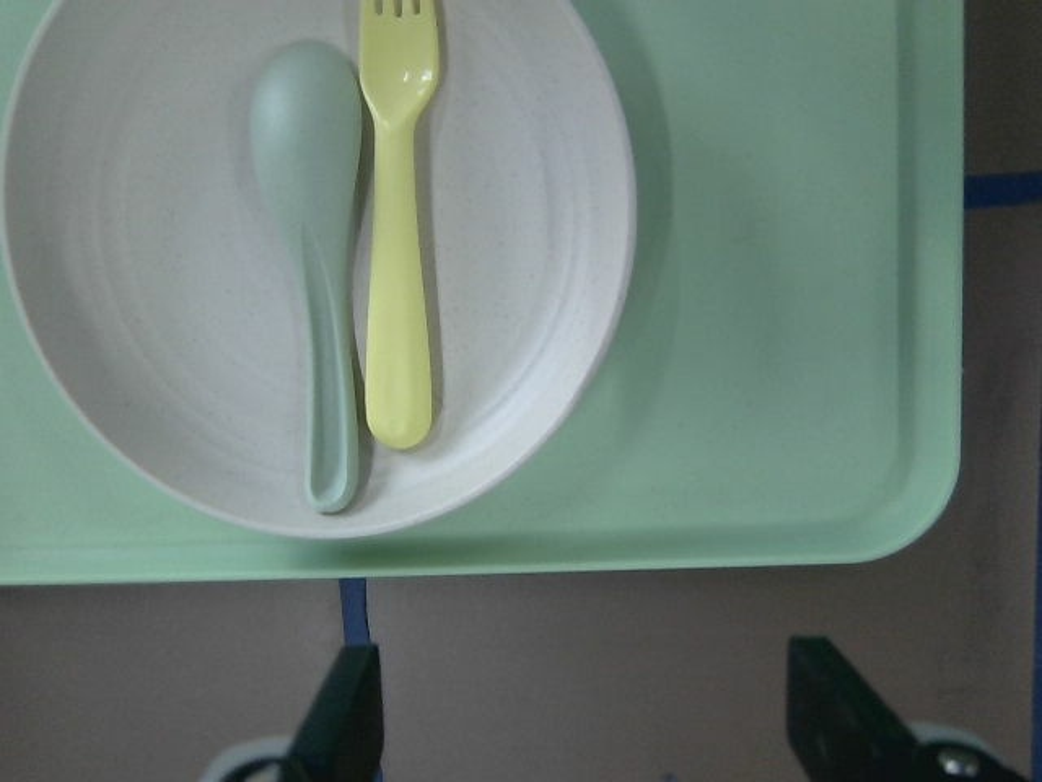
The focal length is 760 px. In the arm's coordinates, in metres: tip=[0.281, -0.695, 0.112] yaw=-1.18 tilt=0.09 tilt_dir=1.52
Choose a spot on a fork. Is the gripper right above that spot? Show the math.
Fork: at (399, 245)
Spot straight below the gripper: (584, 544)
Error right in the image ~ -0.057 m
Error up in the image ~ 0.101 m
Image right, in the arm's axes = (cos(yaw), sin(yaw)) = (cos(-1.18), sin(-1.18)) = (0.381, -0.925)
Image up, in the arm's axes = (-sin(yaw), cos(yaw)) = (0.925, 0.381)
Move = error right * image right + error up * image up = -0.057 * (0.381, -0.925) + 0.101 * (0.925, 0.381) = (0.072, 0.091) m
Goal = tip + move = (0.281, -0.695) + (0.072, 0.091) = (0.353, -0.604) m
Length of the move = sqrt(0.072**2 + 0.091**2) = 0.116 m
Lined up (within 0.02 m)? 0.116 >= 0.02, so no
